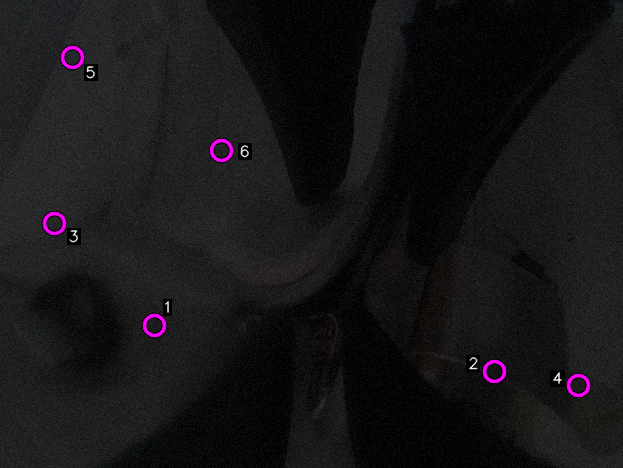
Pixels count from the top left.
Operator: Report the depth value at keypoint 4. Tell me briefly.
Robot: Maybe 22.9 cm.
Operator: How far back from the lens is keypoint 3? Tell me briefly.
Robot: Estimated at 53.1 cm.
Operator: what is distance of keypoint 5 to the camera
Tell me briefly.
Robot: I'd estimate 67.6 cm.
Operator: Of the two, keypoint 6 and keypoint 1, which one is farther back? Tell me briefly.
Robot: Keypoint 6, by depth.
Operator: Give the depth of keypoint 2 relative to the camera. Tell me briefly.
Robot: 13.6 cm, roughly.
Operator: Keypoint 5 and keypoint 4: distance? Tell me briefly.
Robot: Straight line: 70.6 cm.
